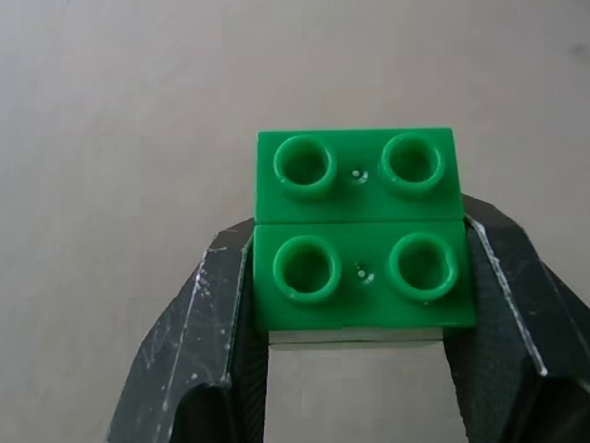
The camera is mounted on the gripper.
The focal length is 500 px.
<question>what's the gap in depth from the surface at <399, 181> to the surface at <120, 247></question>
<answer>How much farther the surface at <120, 247> is than the surface at <399, 181> from the camera: 49 millimeters.</answer>
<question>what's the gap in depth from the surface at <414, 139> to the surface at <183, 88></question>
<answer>How much farther the surface at <183, 88> is than the surface at <414, 139> from the camera: 71 millimeters.</answer>
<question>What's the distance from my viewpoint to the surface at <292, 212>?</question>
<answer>The depth at the surface at <292, 212> is 81 millimeters.</answer>
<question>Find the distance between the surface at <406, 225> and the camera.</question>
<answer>In this image, the depth of the surface at <406, 225> is roughly 79 millimeters.</answer>
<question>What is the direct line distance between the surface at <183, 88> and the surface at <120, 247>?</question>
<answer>From the surface at <183, 88> to the surface at <120, 247> it is 55 millimeters.</answer>
